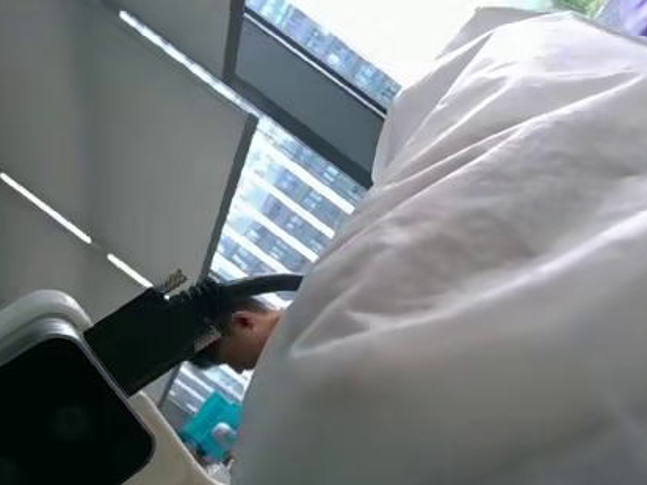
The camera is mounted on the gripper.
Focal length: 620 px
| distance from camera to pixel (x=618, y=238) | 7 cm |
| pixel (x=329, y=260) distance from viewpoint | 8 cm |
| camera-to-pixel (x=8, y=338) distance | 14 cm |
